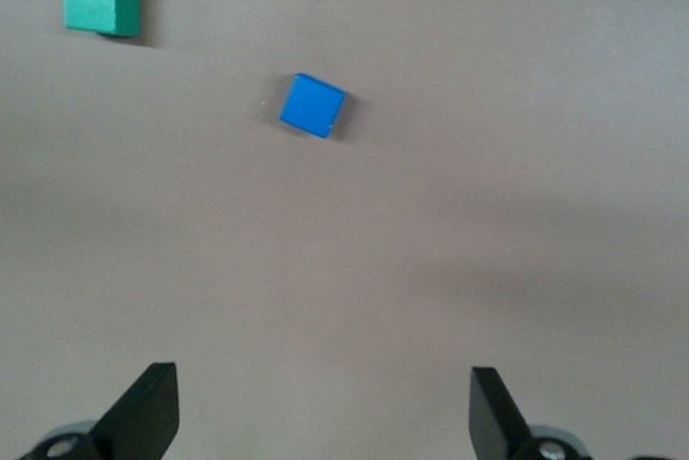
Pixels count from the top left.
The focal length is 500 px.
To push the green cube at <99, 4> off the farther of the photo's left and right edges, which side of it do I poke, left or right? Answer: left
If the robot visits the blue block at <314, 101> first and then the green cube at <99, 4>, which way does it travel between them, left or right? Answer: left
